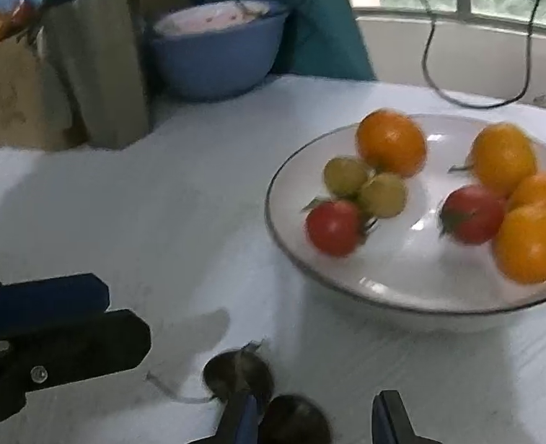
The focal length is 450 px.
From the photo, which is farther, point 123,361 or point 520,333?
point 520,333

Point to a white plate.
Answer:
[392, 291]

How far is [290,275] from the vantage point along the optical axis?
0.732ft

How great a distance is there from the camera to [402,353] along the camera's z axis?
0.568 ft

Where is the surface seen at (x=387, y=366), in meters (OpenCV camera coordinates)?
(0.046, 0.058, 0.169)

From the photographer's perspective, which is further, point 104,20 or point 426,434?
point 104,20

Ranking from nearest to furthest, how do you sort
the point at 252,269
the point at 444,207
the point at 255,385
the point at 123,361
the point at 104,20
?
the point at 123,361 < the point at 255,385 < the point at 444,207 < the point at 252,269 < the point at 104,20

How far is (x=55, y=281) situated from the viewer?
156 millimetres

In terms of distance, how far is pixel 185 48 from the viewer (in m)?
0.377

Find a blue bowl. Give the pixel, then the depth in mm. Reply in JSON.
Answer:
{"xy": [216, 45], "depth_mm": 380}

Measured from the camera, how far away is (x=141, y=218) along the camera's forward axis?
29.0 cm

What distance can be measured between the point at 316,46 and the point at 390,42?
4.986 ft

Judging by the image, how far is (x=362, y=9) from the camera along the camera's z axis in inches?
71.63

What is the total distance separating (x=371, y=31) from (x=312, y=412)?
190.3 centimetres

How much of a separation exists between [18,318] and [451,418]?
6.58 inches

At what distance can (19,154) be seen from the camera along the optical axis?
444mm

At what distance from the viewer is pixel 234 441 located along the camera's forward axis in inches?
3.51

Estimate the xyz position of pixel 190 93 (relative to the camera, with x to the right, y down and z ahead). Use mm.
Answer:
(-83, -130, 430)

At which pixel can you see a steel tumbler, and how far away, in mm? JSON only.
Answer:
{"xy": [97, 53], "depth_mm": 333}

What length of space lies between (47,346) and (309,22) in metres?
0.395
